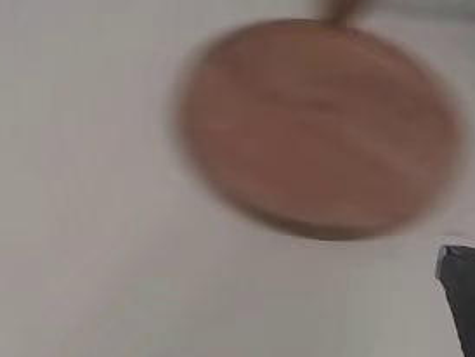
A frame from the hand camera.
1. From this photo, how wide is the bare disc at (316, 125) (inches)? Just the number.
5.1
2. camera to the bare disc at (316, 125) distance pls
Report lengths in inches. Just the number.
12.8
